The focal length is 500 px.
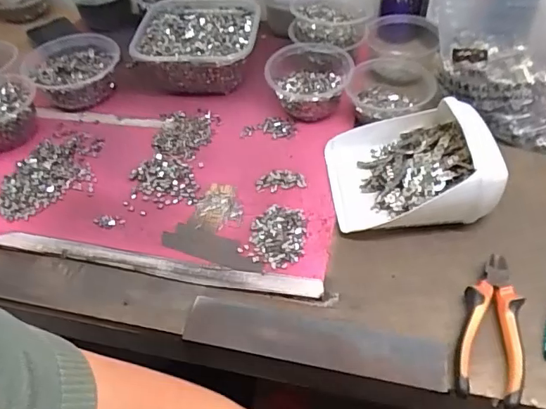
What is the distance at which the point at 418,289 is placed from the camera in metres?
0.51

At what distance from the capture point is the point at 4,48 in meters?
0.76

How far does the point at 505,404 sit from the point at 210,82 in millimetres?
518

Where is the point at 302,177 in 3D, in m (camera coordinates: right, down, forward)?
(0.036, -0.033, 0.604)

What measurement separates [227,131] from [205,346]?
11.89 inches

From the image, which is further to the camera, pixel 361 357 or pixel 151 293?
pixel 151 293

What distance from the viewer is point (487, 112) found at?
24.30 inches

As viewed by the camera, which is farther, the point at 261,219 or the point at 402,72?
the point at 402,72

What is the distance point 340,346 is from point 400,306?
0.255 ft

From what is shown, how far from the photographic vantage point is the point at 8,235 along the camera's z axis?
0.57 metres

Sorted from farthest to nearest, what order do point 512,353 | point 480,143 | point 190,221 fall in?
point 190,221
point 480,143
point 512,353

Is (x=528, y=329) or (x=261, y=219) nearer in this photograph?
(x=528, y=329)

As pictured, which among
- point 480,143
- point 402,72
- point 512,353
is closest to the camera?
point 512,353

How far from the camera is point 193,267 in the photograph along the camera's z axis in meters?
0.53

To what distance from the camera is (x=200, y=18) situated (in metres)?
0.76

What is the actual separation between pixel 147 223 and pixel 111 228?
1.62 inches

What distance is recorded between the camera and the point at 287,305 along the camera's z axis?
50.6cm

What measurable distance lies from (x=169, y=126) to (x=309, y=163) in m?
0.20

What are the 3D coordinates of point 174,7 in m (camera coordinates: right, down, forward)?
(-0.153, -0.307, 0.775)

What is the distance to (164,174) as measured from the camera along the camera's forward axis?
613mm

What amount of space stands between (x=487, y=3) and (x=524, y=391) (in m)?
0.43

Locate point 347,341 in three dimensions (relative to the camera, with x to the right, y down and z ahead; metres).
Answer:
(0.071, 0.130, 0.474)

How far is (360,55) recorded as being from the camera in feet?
2.33
